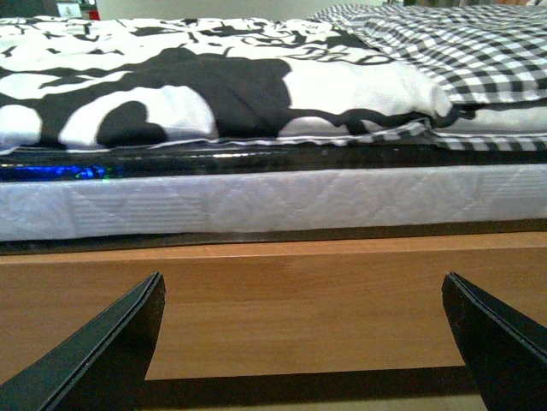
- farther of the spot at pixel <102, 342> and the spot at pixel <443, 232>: The spot at pixel <443, 232>
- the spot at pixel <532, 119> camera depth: 28.9 cm
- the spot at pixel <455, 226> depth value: 32.1 cm
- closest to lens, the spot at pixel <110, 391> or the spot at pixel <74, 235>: The spot at pixel <110, 391>
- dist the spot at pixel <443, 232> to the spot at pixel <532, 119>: 12.1 cm
